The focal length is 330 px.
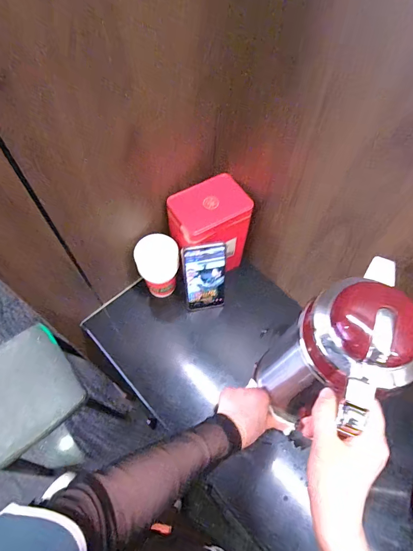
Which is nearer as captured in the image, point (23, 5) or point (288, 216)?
point (23, 5)

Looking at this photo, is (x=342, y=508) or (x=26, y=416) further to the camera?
(x=26, y=416)

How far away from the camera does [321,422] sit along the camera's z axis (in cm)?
31.6

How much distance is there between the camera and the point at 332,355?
12.91 inches

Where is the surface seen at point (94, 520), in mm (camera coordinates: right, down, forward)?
(-112, 244, 325)

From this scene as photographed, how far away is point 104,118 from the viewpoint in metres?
0.400

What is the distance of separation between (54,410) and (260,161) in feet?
2.872

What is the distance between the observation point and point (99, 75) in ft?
1.187

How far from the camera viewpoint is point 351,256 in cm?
49.0

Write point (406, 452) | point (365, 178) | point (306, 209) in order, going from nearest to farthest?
1. point (365, 178)
2. point (306, 209)
3. point (406, 452)

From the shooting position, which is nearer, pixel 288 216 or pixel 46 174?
pixel 46 174

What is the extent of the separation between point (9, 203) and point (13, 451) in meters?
0.812

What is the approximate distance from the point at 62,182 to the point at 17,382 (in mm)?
791

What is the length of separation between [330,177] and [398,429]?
45.5cm

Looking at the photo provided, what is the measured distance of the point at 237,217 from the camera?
0.567 m

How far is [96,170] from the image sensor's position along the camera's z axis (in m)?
0.444

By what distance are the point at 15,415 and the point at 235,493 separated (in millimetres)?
718

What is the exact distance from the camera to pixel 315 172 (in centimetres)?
44.7

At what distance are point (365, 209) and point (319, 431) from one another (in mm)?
277

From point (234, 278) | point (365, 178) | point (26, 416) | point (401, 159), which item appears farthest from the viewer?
point (26, 416)

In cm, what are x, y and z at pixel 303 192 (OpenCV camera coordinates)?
(14.5, -12.4, 48.9)

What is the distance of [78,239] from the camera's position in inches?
19.52

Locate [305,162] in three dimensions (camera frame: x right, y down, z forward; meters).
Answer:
(0.136, -0.156, 0.450)
